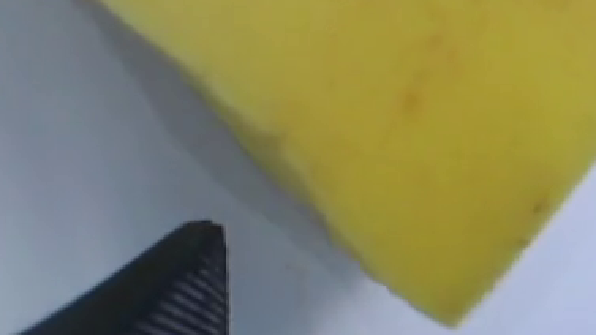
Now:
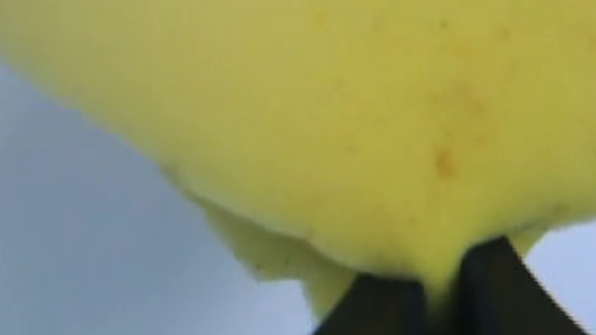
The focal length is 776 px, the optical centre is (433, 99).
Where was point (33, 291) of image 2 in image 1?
out of view
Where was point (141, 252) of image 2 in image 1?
[34, 220]
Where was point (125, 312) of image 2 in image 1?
[14, 309]
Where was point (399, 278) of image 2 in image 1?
on the gripper
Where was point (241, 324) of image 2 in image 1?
hidden
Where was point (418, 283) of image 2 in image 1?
on the gripper
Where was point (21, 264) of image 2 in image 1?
out of view
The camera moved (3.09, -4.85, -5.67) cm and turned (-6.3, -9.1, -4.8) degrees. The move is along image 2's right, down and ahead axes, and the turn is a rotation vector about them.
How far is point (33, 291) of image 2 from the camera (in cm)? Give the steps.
Same point in image 1: out of view, so can't triangulate
Depth ~ 25.1 cm
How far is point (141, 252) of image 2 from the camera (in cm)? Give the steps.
Same point in image 1: (34, 220)
Lens distortion: small
With the camera's turn undone = (34, 220) rotated by (6.3, 9.1, 4.8) degrees = (177, 102)
Shift in y = 102 - 252 = -150 px
Pixels from centre = 102 - 99 = 3 px
Depth = (focal length * move down - pixels from centre * move ahead) / shift = (776 * (-4.85) - 3 * (-5.67)) / (-150) = (-3763.6 - (-17.01)) / (-150) = -3746.59 / (-150) = 25.0 cm
